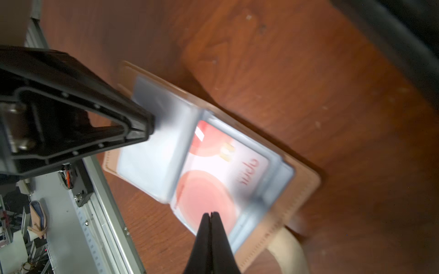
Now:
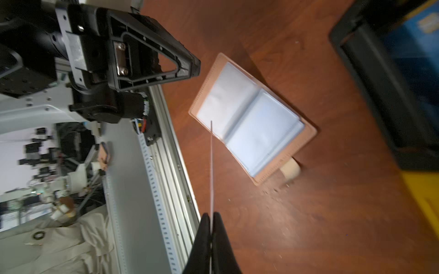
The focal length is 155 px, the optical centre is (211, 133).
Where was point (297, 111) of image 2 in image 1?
[275, 143]
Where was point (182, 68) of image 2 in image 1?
moved
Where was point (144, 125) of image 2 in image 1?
[68, 179]
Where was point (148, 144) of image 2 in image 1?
[79, 205]
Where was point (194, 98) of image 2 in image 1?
hidden
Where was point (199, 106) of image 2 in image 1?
[118, 156]
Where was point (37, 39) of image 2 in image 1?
moved
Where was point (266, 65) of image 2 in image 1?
[208, 67]
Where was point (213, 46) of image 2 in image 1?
[127, 51]
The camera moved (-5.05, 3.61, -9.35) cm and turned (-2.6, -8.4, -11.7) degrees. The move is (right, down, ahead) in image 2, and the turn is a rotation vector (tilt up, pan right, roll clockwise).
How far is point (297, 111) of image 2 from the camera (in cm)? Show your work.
Same point in image 1: (275, 143)
Lens distortion: small
Without the rotation = (275, 143) rotated by (2.6, 8.4, 11.7) degrees = (300, 153)
Shift in y = 153 − 111 = 42 px
Pixels from centre = 153 − 133 = 20 px
Depth = (focal length × move down − pixels from centre × move ahead) ÷ shift = (155 × 3.61 − 20 × (-9.35)) ÷ 42 = (559.55 − (-187)) ÷ 42 = 746.55 ÷ 42 = 17.8 cm
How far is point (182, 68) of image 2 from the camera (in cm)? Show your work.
Same point in image 1: it moved, so can't triangulate
Depth by eye ≈ 15.5 cm
